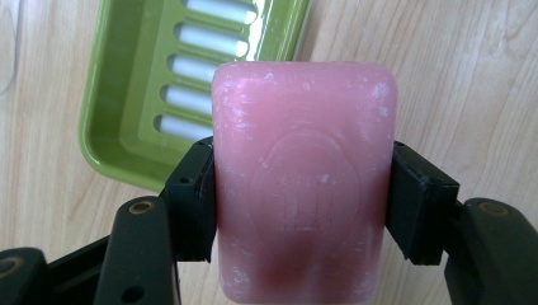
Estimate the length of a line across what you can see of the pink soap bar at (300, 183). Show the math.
Physical size ≈ 4.5 cm
Opposite edges: (217, 183), (387, 183)
Apparent size = 387 − 217 = 170 px
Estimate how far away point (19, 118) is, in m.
0.176
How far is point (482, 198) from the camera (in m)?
0.068
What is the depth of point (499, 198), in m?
0.155
